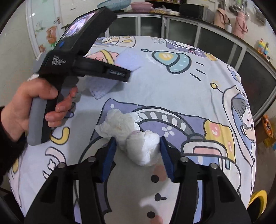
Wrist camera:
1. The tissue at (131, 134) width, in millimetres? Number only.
37
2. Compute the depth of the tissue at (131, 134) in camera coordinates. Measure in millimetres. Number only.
114
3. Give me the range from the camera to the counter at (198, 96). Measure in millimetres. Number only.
187
